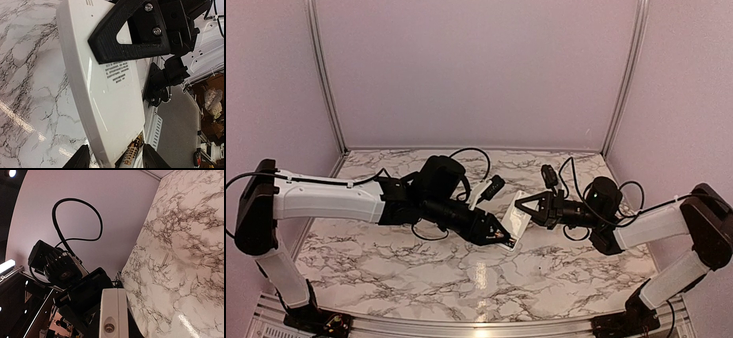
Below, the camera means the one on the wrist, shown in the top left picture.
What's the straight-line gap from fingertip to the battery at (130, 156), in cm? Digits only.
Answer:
1.5
